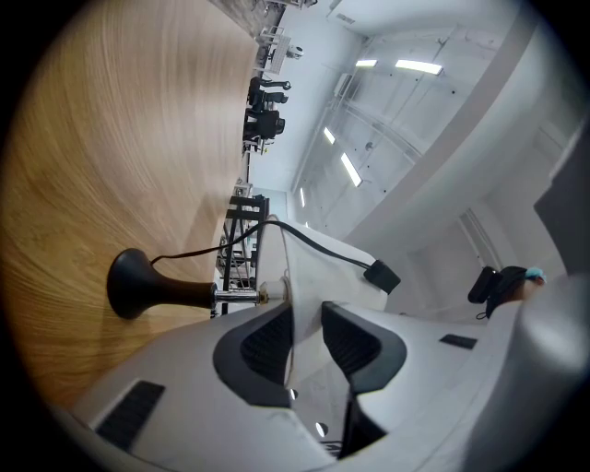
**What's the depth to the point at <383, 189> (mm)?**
Depth: 2971 mm.

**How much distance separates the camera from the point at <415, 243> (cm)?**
About 190.1 cm.

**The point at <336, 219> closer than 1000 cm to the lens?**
yes

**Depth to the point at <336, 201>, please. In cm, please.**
Close to 479.1 cm.

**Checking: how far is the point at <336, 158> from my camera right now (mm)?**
It's 4754 mm away.

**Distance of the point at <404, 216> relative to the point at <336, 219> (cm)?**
Somewhere around 353.5 cm.

